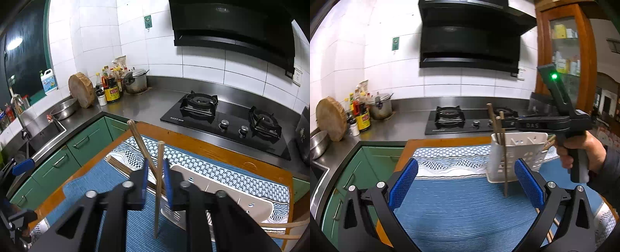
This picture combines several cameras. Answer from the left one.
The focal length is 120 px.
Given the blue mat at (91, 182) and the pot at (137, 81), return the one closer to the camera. blue mat
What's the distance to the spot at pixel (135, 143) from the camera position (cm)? 44
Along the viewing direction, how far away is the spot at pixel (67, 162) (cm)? 62
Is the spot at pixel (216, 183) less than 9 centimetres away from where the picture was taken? no
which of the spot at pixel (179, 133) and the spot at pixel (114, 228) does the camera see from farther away spot at pixel (179, 133)
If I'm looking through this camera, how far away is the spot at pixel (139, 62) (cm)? 100
